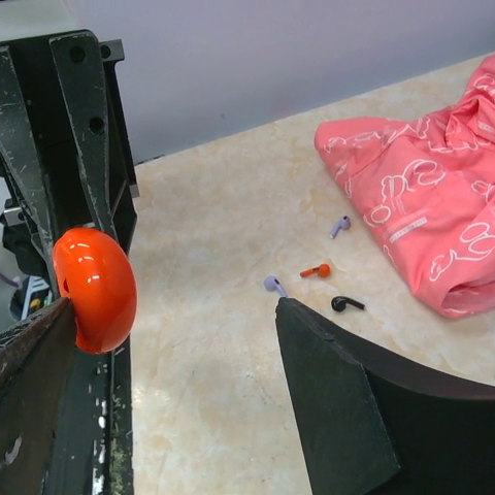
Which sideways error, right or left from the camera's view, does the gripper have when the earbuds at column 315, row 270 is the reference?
left
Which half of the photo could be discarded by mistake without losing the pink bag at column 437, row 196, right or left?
left
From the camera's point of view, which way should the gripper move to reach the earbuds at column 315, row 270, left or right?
right
